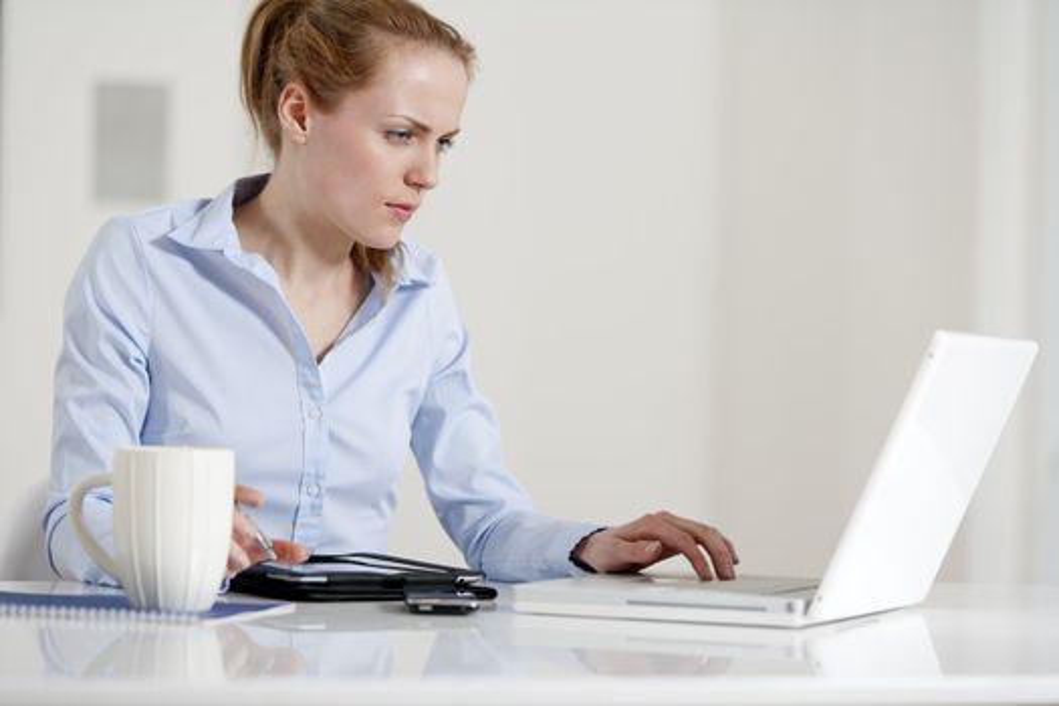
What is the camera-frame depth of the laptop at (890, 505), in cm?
194.5
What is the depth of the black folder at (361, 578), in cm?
205.1
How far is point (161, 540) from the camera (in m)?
1.878
